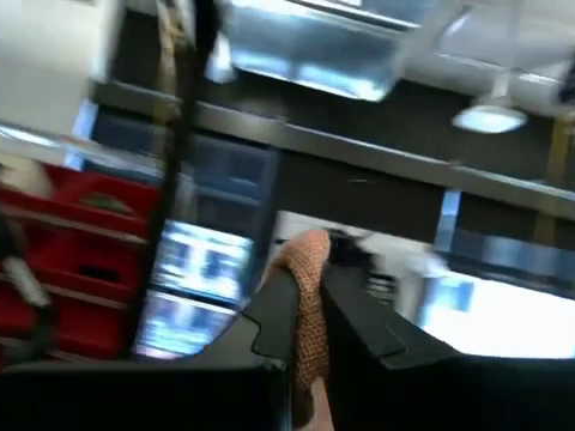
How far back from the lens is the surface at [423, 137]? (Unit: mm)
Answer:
Roughly 3081 millimetres.
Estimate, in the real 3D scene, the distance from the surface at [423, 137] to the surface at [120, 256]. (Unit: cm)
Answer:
roughly 240.6 centimetres
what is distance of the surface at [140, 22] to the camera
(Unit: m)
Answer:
Estimated at 2.781 metres.
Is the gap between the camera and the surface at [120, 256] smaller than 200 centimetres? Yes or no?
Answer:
no
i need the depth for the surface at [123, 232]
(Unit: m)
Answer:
The surface at [123, 232] sits about 2.437 metres away.
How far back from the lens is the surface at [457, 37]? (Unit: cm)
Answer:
Somewhere near 252.2 centimetres.
